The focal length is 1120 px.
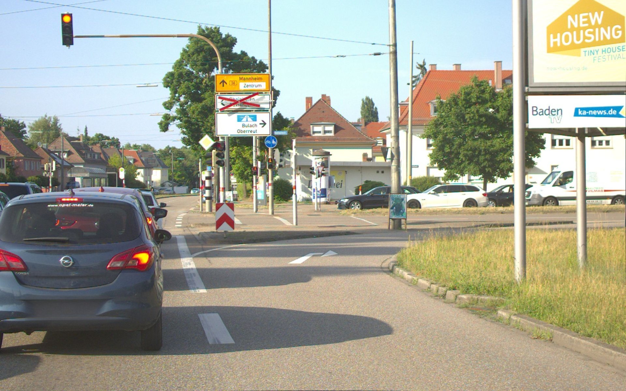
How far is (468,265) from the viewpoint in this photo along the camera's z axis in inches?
757

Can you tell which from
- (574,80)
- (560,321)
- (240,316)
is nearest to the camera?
(560,321)

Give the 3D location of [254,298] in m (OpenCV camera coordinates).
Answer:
(-0.79, 1.47, 15.52)

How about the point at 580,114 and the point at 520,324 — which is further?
the point at 580,114

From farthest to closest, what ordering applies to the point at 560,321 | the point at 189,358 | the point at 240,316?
1. the point at 240,316
2. the point at 560,321
3. the point at 189,358

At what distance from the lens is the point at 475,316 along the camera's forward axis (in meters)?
13.7

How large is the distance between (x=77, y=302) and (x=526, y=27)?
27.6 feet

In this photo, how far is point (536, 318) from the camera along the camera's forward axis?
41.3 ft

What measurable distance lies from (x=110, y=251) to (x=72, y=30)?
101ft

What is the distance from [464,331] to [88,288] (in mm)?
4487

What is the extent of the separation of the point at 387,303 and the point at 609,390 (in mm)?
6333

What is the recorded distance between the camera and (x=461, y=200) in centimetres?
5750

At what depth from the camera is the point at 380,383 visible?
8.97 meters

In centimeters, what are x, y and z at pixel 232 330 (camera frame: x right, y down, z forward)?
(-84, 150, 1208)

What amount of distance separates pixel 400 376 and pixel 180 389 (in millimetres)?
1916

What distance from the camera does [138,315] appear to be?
9857mm

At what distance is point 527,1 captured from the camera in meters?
15.6

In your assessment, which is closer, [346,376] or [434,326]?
[346,376]

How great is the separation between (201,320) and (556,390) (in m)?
5.43

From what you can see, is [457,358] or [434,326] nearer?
[457,358]

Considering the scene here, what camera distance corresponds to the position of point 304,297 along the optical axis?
52.0 feet

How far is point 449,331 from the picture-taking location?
12.3 meters

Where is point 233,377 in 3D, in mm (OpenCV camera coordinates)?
(-630, 1504, 9072)
